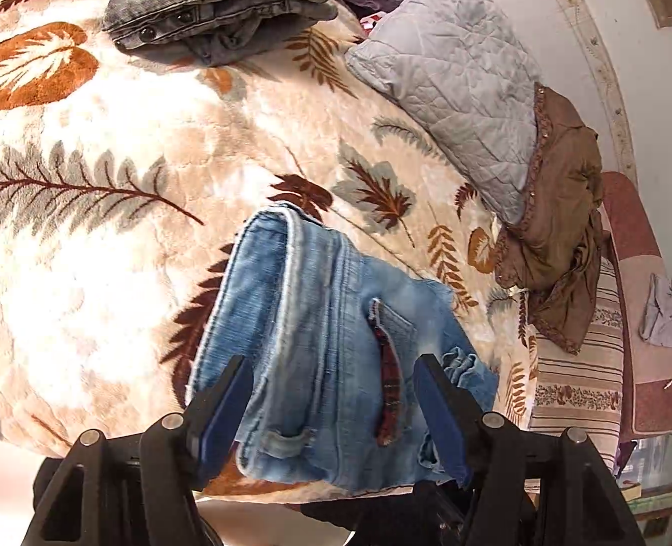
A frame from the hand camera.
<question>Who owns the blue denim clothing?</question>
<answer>The photo can't tell us who owns it.</answer>
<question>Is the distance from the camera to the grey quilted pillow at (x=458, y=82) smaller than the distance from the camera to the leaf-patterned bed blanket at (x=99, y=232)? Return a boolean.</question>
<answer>false</answer>
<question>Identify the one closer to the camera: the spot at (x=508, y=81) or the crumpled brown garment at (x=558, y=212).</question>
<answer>the spot at (x=508, y=81)</answer>
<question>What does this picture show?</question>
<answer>A two-jawed gripper is positioned over folded blue denim on a leaf-patterned blanket, with a grey quilted item and a brown garment nearby.</answer>
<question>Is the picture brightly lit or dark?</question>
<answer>It is brightly lit, with the pale bedding at the left looking washed out.</answer>
